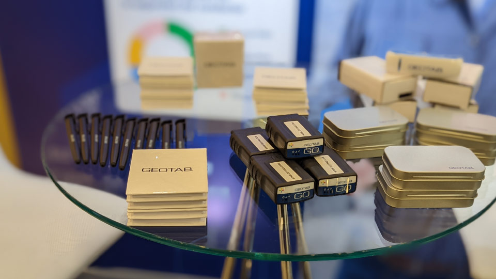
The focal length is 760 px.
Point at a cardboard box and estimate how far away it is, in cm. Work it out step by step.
Position in the image: (375, 79)
Endpoints: (340, 67), (413, 91)
Span in the image = sqrt((413 - 340)**2 + (91 - 67)**2) = 77 px
True span ~ 11.2 cm
Depth = focal length * true span / span in the image = 760 * 11.2 / 77 = 110.5 cm
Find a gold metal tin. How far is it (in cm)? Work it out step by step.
Position in the image: (424, 191)
Endpoints: (383, 178), (476, 196)
Span in the image = sqrt((476 - 383)**2 + (196 - 178)**2) = 95 px
True span ~ 10.8 cm
Depth = focal length * true span / span in the image = 760 * 10.8 / 95 = 86.4 cm
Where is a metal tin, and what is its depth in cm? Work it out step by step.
Position in the image: (420, 201)
Endpoints: (378, 191), (470, 205)
Span in the image = sqrt((470 - 378)**2 + (205 - 191)**2) = 93 px
True span ~ 10.6 cm
Depth = focal length * true span / span in the image = 760 * 10.6 / 93 = 86.6 cm
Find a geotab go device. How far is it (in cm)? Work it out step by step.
Position in the image: (281, 178)
Endpoints: (250, 160), (313, 197)
Span in the image = sqrt((313 - 250)**2 + (197 - 160)**2) = 73 px
True span ~ 8.1 cm
Depth = focal length * true span / span in the image = 760 * 8.1 / 73 = 84.3 cm
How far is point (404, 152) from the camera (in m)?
0.900
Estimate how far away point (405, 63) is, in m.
1.081
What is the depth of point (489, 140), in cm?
96.4
